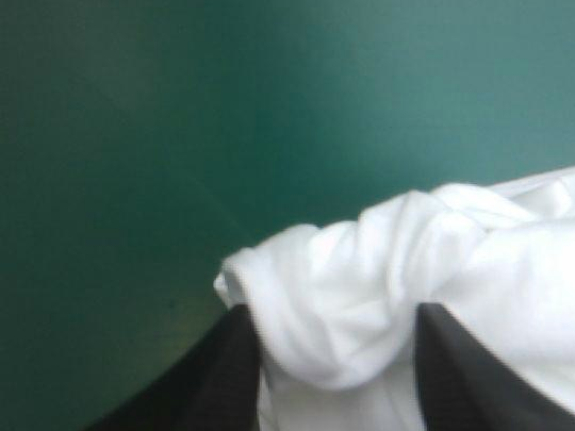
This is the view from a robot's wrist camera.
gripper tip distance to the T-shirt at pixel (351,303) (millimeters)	10
